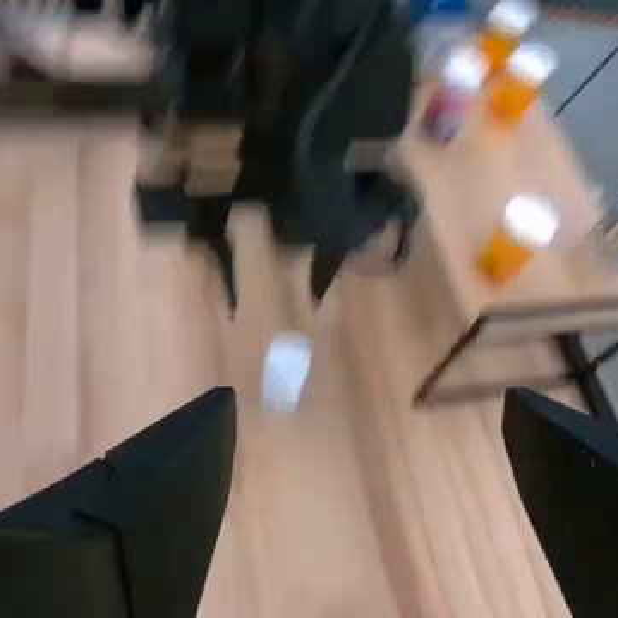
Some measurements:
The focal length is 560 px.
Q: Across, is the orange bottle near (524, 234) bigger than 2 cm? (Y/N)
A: Y
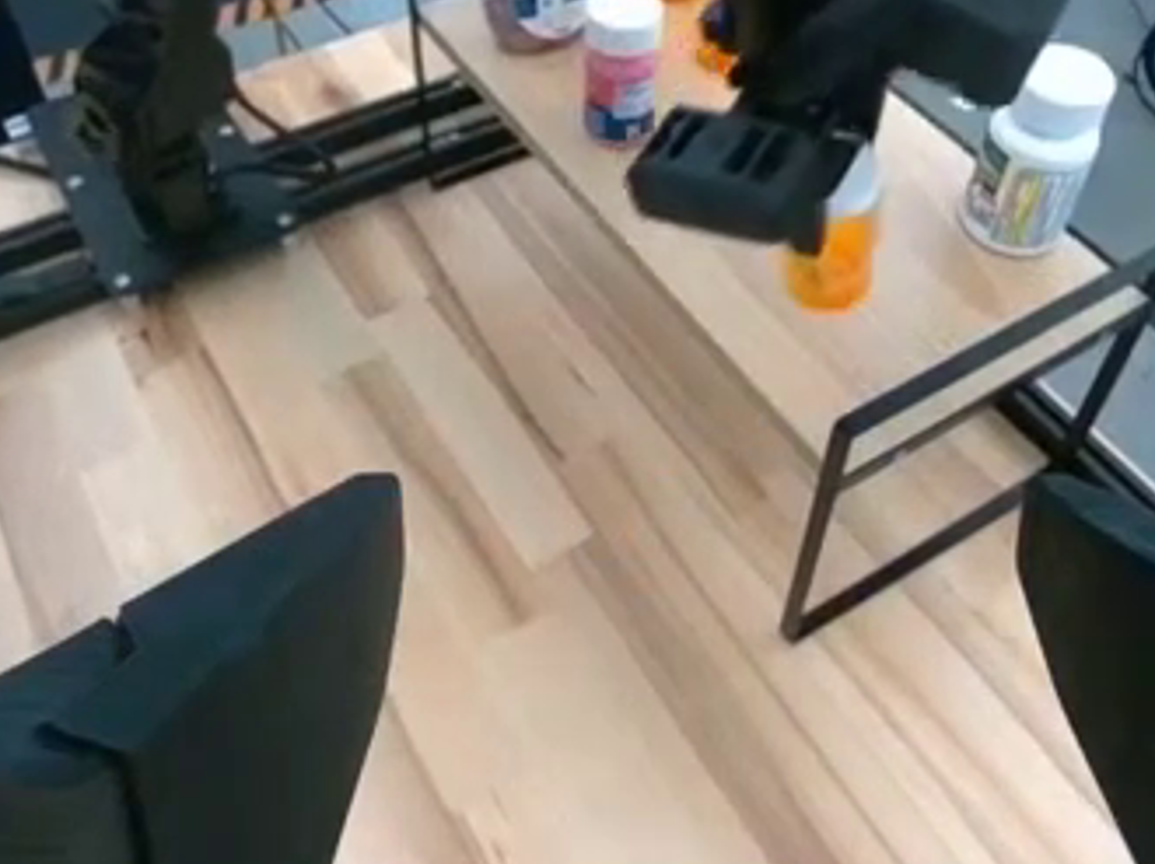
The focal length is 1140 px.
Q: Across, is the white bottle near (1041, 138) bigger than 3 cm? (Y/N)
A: Y
